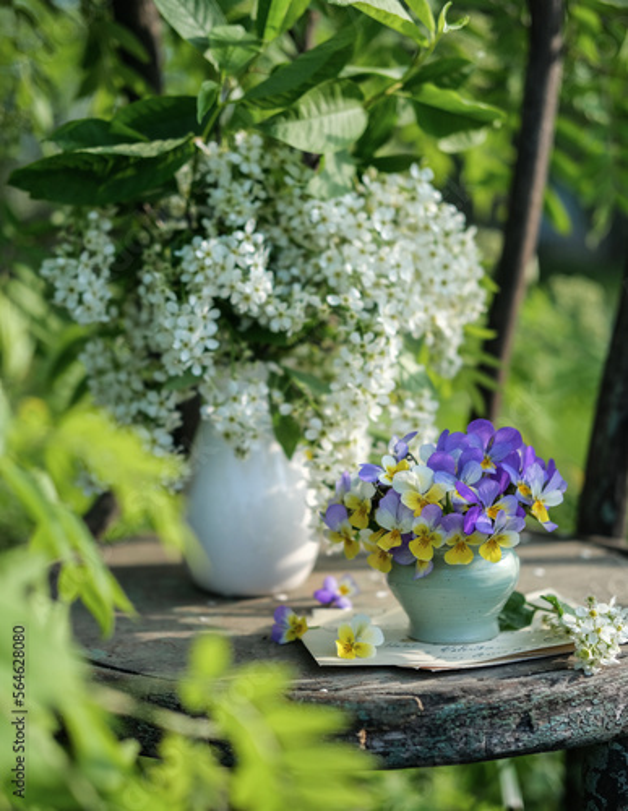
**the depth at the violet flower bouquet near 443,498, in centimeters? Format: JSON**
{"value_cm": 66.8}

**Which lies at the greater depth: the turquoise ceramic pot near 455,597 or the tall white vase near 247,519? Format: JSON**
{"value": "tall white vase"}

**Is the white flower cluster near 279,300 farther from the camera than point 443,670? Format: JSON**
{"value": true}

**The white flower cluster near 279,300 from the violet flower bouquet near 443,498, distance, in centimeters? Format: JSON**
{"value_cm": 17.6}

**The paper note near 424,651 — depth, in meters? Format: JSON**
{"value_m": 0.684}

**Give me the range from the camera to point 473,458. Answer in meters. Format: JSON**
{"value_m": 0.667}

